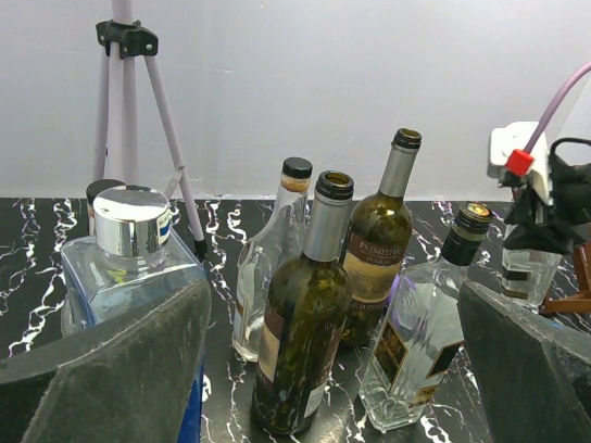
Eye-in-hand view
> How far does the black cap @ (296, 167) lie from the point of view of this shot (cm)?
40.4
> How far from the tips of my gripper is the silver cap @ (131, 213) (cm)?
11.5
> Figure out the distance from the fingertips to the wine bottle @ (307, 305). Use cm.
20.8
> With respect to the gripper, is the black cap @ (296, 167) located on the left or on the right?
left
